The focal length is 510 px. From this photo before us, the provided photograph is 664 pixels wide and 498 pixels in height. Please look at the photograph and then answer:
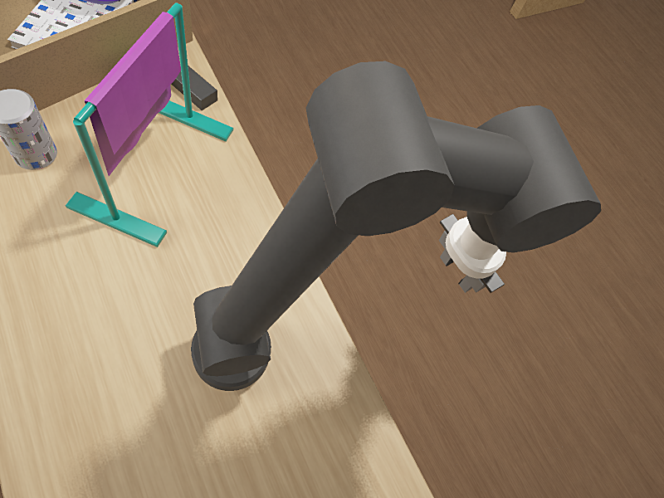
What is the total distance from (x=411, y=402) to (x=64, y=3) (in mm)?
1264

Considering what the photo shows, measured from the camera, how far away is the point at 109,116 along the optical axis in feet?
2.171

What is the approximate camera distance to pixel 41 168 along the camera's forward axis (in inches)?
33.20

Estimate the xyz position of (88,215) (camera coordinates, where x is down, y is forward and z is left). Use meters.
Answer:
(-0.053, 0.815, 0.386)

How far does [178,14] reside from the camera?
2.420 ft

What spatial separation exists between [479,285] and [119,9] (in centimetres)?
75.0

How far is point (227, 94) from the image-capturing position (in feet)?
6.082

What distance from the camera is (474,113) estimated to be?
202.4cm

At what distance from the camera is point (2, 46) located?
94.2 centimetres

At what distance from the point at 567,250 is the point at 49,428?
165.7 cm

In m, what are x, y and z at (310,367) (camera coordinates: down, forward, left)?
(0.179, 0.777, 0.033)

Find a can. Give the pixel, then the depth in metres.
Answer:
(25, 131), 0.766 metres

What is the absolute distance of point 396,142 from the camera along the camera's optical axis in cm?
33.1

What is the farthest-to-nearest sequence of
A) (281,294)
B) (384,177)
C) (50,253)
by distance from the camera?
(50,253)
(281,294)
(384,177)

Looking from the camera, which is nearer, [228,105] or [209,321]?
[209,321]

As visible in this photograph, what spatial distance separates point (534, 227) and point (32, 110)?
2.360ft

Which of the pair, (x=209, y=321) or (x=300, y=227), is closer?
(x=300, y=227)

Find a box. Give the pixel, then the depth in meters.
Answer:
[198,89], 0.943 meters

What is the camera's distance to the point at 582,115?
83.67 inches
